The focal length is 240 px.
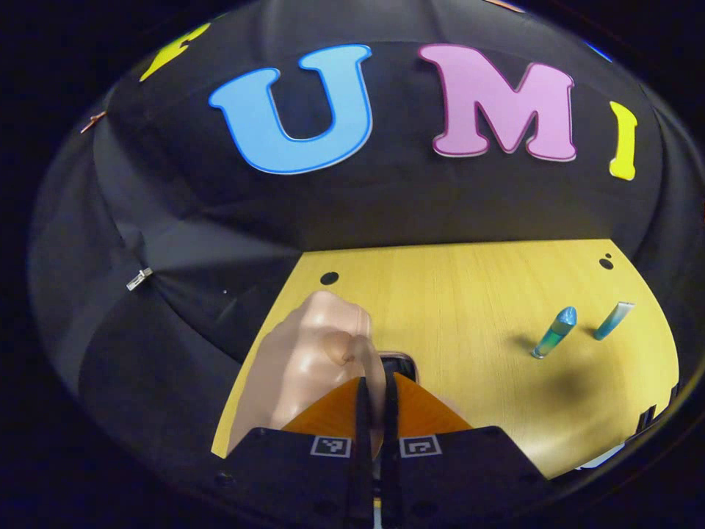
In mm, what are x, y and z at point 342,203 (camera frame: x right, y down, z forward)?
(-26, -162, 548)

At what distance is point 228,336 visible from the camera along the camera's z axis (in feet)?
2.40

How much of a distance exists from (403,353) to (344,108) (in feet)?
1.71

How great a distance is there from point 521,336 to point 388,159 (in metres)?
0.50

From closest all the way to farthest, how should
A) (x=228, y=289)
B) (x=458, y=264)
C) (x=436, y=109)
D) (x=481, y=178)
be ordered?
(x=436, y=109) → (x=481, y=178) → (x=458, y=264) → (x=228, y=289)

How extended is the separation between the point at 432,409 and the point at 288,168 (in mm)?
530

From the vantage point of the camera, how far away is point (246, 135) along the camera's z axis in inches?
16.21

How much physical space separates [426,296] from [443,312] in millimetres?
67

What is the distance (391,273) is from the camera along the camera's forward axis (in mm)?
628

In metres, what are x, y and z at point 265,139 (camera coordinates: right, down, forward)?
(-0.196, -0.300, 0.420)

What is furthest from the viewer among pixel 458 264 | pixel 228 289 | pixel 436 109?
pixel 228 289

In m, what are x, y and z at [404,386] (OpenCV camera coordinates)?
(0.027, 0.077, 0.114)

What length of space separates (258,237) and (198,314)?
1.264 ft

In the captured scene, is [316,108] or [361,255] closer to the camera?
[316,108]

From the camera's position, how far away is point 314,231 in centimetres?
63.1

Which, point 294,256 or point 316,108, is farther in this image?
point 294,256

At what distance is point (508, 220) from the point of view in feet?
1.68

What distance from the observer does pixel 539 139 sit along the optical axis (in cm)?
31.4

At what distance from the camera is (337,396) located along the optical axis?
10.5 cm

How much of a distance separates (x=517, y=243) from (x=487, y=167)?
331mm

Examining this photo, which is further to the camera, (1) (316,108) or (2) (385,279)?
(2) (385,279)

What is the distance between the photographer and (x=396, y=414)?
0.09m

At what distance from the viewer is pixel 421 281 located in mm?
581
